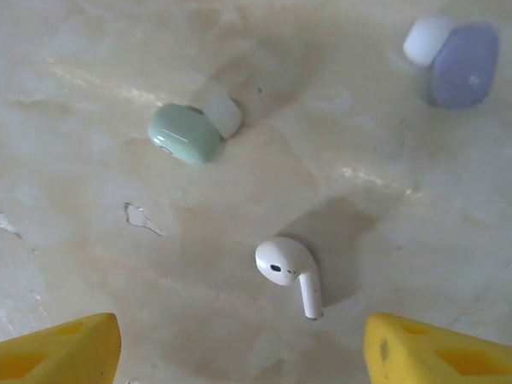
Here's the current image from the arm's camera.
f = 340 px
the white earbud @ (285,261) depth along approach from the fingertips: 0.019 metres
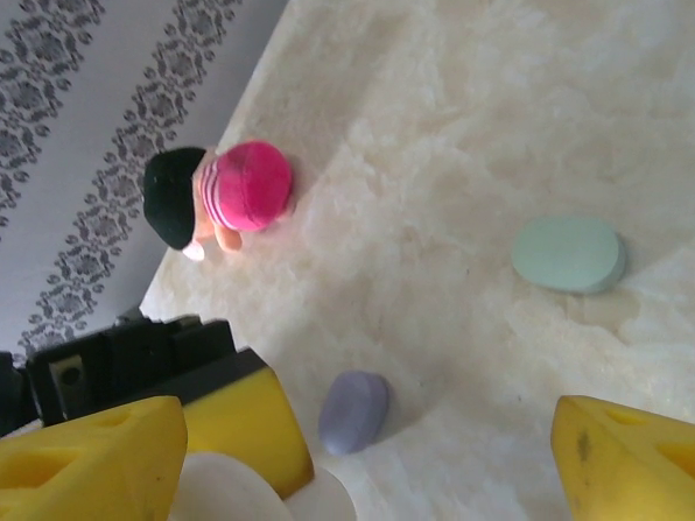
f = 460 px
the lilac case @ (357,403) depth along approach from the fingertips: 0.166 metres
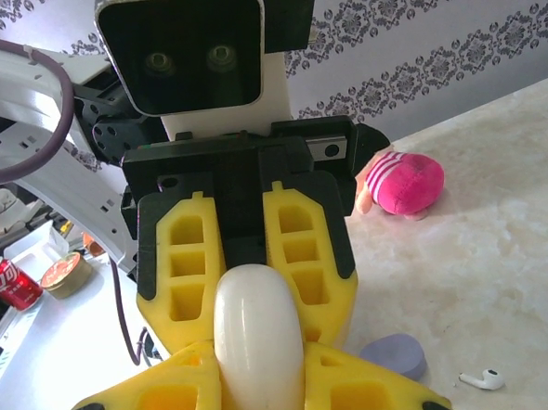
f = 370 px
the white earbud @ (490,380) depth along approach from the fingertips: 0.143 metres
